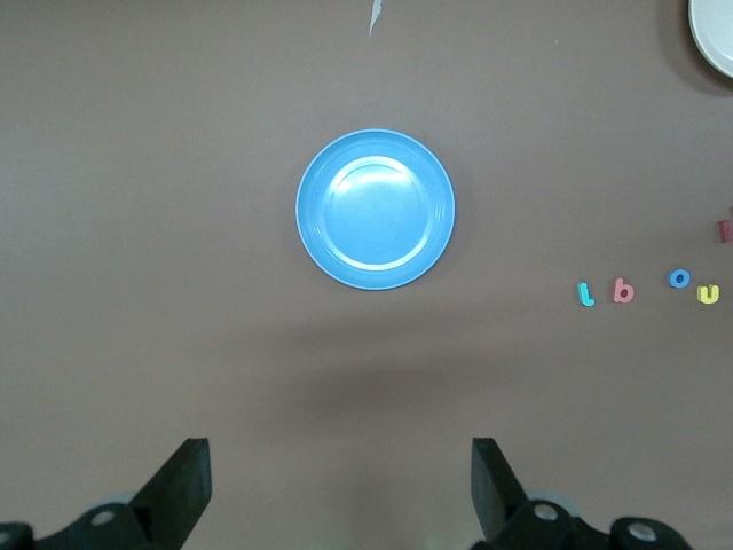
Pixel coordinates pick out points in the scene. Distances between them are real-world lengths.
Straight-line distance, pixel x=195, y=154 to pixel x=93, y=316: 26.2 centimetres.
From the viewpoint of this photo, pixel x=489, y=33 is 53.9 centimetres away.
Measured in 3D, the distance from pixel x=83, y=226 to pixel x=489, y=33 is 57.4 centimetres.
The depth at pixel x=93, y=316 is 59.7 centimetres.
